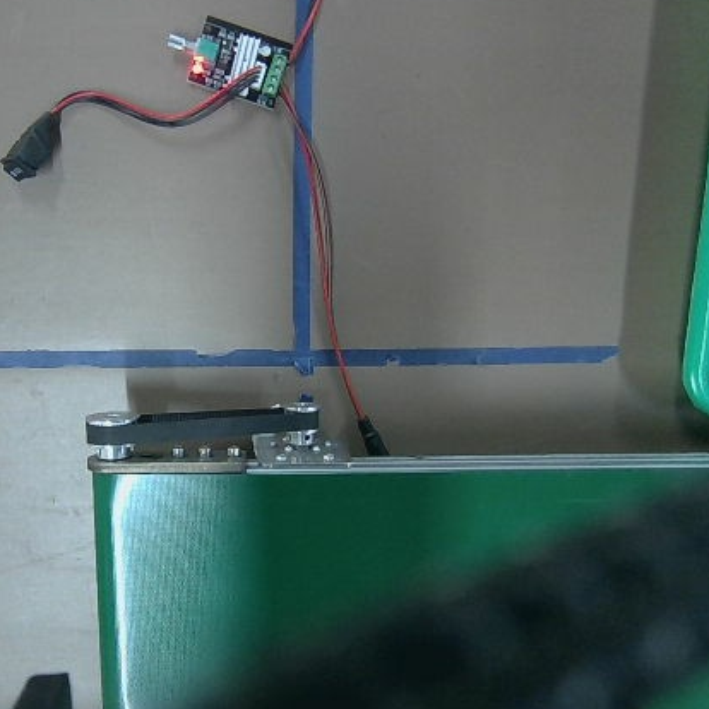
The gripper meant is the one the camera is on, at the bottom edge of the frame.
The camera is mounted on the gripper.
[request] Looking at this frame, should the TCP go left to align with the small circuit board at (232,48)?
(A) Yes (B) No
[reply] (A) Yes
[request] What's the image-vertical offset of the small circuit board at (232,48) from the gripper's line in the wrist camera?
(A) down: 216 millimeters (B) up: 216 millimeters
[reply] (B) up: 216 millimeters
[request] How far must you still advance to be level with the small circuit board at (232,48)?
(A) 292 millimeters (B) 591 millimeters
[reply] (A) 292 millimeters
